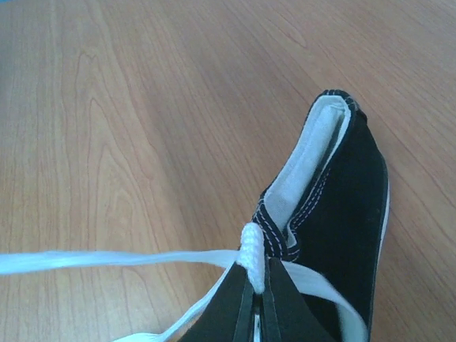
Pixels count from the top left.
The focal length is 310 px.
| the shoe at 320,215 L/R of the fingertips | Right |
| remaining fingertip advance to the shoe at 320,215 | 2.2 inches |
